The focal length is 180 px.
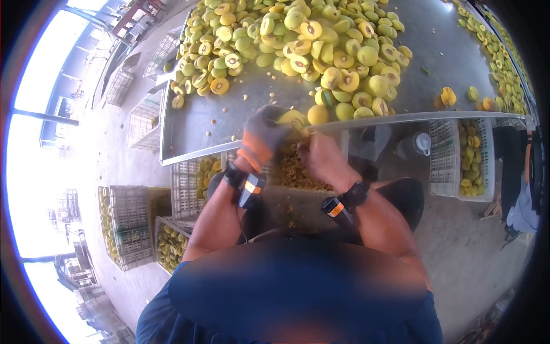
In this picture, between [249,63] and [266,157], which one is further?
[249,63]

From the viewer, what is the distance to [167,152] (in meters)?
0.636

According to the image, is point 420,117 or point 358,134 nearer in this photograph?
point 420,117

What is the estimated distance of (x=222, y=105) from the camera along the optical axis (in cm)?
58.2

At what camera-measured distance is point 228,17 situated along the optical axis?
47.9 cm

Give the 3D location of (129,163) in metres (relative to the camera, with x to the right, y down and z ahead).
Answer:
(-1.468, -0.073, 1.327)

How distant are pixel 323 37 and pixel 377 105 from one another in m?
0.243

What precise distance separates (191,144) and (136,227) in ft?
2.074

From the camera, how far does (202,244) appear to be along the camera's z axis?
0.315m

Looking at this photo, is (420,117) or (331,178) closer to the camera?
(331,178)

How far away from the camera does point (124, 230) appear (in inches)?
25.29

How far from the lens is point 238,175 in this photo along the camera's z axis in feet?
1.078

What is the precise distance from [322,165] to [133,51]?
428.4cm

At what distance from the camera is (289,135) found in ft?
1.203

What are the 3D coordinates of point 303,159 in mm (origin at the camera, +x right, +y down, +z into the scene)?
(57, -22, 369)

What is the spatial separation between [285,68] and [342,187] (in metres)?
0.415

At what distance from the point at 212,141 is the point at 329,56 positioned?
459 mm

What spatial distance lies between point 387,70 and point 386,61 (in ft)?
0.288

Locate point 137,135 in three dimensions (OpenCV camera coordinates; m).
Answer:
(-1.138, -0.290, 1.099)

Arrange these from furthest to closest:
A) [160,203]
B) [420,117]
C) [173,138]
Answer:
[160,203]
[173,138]
[420,117]

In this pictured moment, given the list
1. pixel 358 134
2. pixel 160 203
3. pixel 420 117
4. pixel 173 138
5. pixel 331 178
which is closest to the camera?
pixel 331 178

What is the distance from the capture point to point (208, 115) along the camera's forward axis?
0.591m

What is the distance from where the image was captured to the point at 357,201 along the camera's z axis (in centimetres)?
30.3
